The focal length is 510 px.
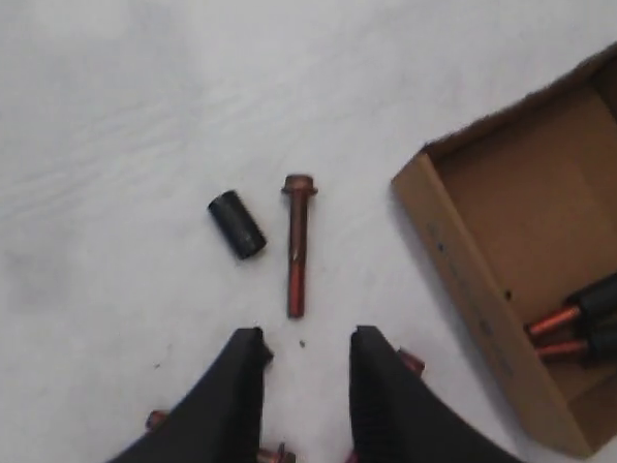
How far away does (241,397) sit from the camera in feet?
0.27

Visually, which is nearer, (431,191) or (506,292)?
(431,191)

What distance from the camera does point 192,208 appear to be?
26.5 centimetres

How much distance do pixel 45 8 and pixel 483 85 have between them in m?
0.25

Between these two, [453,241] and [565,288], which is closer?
[453,241]

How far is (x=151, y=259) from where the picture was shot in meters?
0.26

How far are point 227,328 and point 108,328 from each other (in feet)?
0.19

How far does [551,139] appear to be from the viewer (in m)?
0.29

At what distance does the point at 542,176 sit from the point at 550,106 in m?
0.04

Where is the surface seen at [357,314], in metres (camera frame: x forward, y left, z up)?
(0.267, -0.025, -0.044)

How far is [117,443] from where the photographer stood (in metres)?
0.24

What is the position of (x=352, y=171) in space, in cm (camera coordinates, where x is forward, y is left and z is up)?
(27.9, -2.5, 3.3)

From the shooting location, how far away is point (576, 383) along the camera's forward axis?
272 mm

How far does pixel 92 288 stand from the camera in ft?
0.83

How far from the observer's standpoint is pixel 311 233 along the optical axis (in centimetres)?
27.0

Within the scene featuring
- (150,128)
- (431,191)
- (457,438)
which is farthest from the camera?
(150,128)

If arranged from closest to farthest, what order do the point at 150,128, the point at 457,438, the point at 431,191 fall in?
the point at 457,438 < the point at 431,191 < the point at 150,128

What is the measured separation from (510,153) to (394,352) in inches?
8.90

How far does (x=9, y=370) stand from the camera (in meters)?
0.24

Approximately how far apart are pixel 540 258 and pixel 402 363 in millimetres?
216

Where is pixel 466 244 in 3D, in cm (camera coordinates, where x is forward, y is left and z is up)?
(23.2, -7.2, -0.6)

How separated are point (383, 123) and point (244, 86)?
8.1 centimetres

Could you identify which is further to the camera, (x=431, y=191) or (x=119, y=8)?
(x=119, y=8)
